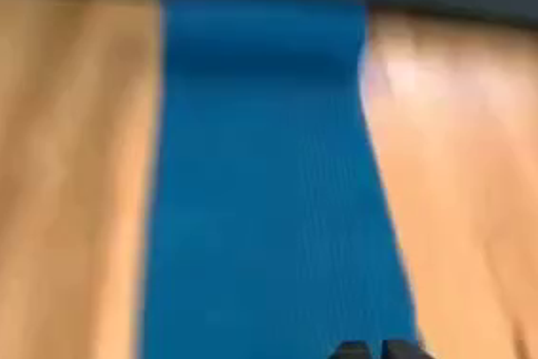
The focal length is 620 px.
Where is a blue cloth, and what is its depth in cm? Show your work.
Position in the image: (272, 282)
Endpoints: (150, 235), (396, 251)
Span in the image = sqrt((396 - 150)**2 + (251 - 235)**2) = 247 px
Actual span ~ 10.1 cm
Distance from the camera = focal length * actual span / span in the image = 620 * 10.1 / 247 = 25.4 cm
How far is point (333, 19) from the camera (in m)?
0.351
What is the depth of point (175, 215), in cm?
25.2
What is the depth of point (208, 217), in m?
0.254
